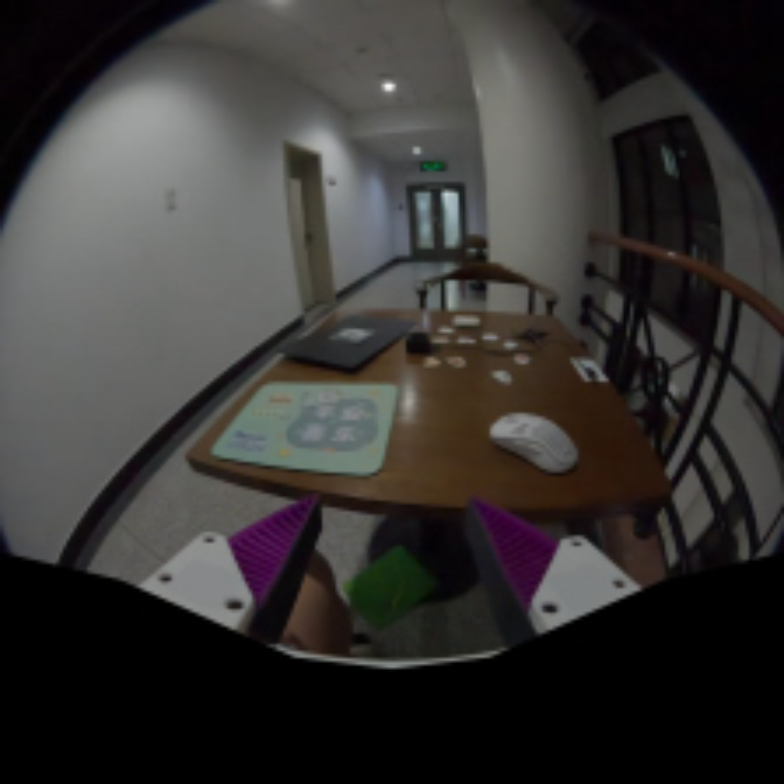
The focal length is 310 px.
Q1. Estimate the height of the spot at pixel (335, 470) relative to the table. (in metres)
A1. 0.000 m.

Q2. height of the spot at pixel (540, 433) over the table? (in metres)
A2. 0.038 m.

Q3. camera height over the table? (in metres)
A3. 0.268 m.

